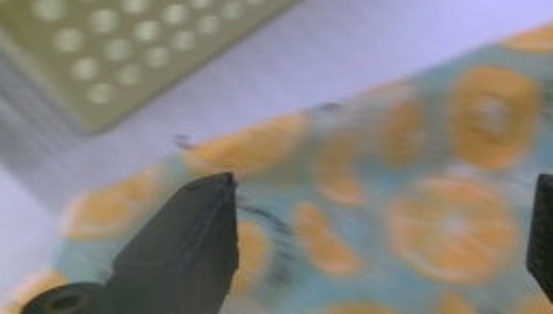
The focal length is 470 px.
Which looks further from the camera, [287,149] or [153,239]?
[287,149]

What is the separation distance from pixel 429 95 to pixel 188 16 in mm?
119

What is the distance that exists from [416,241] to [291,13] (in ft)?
0.513

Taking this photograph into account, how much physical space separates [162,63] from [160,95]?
0.062 feet

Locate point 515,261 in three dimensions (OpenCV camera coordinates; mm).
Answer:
(93, 41, 170)

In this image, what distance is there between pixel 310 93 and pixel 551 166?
0.118 meters

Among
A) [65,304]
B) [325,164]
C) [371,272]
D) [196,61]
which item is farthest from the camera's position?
[196,61]

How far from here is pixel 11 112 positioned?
250mm

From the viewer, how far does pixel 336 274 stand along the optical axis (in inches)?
6.90

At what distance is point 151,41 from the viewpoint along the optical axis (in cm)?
22.2

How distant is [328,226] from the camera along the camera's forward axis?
0.185 m

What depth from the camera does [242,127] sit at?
0.230 metres

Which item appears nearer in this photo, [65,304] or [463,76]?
[65,304]

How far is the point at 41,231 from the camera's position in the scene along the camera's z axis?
0.685ft

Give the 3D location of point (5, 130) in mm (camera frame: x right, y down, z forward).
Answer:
(-128, -13, 244)

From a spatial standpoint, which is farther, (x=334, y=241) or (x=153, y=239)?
(x=334, y=241)

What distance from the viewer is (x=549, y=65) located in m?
0.217

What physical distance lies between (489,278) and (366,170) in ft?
0.215

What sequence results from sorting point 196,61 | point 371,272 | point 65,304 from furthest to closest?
1. point 196,61
2. point 371,272
3. point 65,304

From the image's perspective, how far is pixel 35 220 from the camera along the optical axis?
0.697 feet

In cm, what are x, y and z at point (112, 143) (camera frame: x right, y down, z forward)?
(-7.5, -0.6, 23.2)

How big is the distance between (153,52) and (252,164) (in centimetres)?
7.3

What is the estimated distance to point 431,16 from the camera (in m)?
0.260
